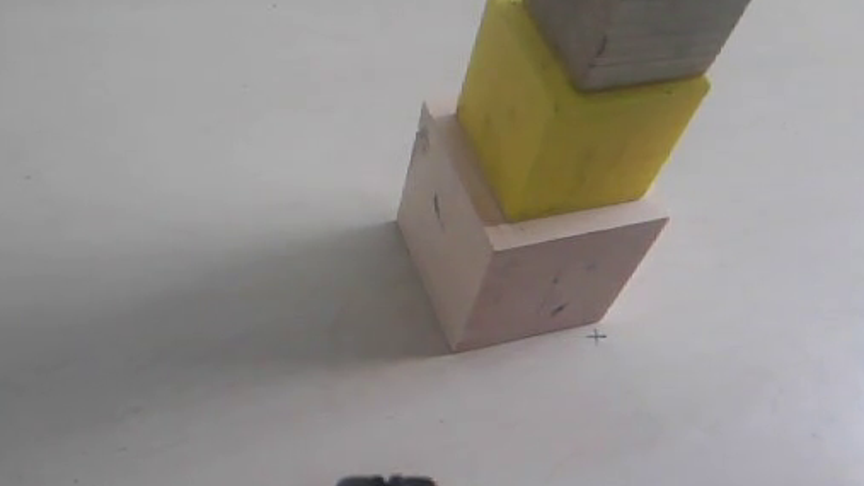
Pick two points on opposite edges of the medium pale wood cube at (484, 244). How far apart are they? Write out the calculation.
Physical size ≈ 10.7 cm
Edge pixels: (400, 205), (610, 303)
Size in the image = √((610 − 400)² + (303 − 205)²) = 232 px
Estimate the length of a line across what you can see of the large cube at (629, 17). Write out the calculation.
Physical size ≈ 6.3 cm
Edge pixels: (535, 17), (738, 17)
Size in the image = 738 − 535 = 203 px
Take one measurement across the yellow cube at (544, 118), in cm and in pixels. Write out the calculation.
Physical size ≈ 8.1 cm
Edge pixels: (466, 81), (657, 172)
Size in the image = √((657 − 466)² + (172 − 81)²) = 212 px
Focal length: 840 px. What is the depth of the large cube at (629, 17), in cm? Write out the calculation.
Depth = focal length × physical size ÷ size in the image = 840 × 6.3 ÷ 203 = 26.1 cm
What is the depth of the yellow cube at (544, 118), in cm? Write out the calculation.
Depth = focal length × physical size ÷ size in the image = 840 × 8.1 ÷ 212 = 32.1 cm
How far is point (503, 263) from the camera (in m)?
0.323
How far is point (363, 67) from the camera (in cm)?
47.4
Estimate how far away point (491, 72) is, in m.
0.309
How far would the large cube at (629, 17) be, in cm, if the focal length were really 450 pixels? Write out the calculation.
Depth = focal length × physical size ÷ size in the image = 450 × 6.3 ÷ 203 = 14.0 cm
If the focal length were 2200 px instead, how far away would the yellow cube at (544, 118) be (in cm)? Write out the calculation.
Depth = focal length × physical size ÷ size in the image = 2200 × 8.1 ÷ 212 = 84.1 cm
